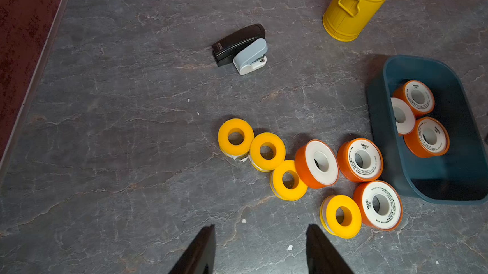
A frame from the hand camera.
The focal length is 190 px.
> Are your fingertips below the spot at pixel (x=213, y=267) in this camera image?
No.
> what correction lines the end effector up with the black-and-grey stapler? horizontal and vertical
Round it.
Shift it 3 cm left and 5 cm up.
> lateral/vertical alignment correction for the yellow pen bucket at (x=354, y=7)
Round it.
18 cm right and 12 cm up, roughly.
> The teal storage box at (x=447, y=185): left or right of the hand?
Right for the teal storage box.
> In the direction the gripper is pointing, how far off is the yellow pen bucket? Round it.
35 cm.
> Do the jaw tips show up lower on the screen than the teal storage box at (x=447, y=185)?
Yes.
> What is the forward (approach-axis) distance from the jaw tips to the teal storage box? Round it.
21 cm or so.
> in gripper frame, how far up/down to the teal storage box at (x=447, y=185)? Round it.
Go 16 cm down.
